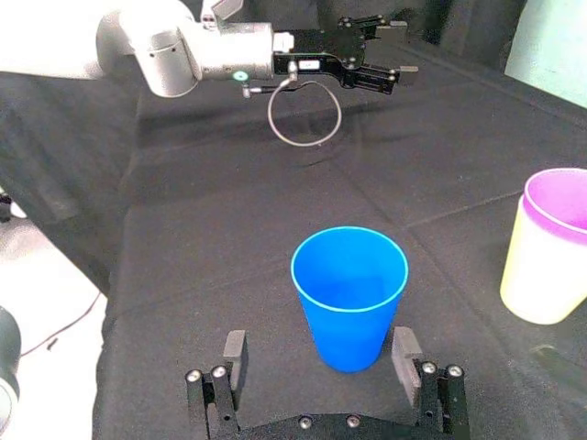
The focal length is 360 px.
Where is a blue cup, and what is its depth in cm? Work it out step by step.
Position in the image: (349, 270)
Edges: (335, 227), (379, 354)
Span in pixels = √((379 − 335)² + (354 − 227)²) = 134 px
Actual span ≈ 8.6 cm
Depth = focal length × actual span ÷ span in pixels = 360 × 8.6 ÷ 134 = 23.1 cm
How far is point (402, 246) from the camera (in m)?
0.319
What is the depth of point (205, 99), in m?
0.621
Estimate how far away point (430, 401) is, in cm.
14.2
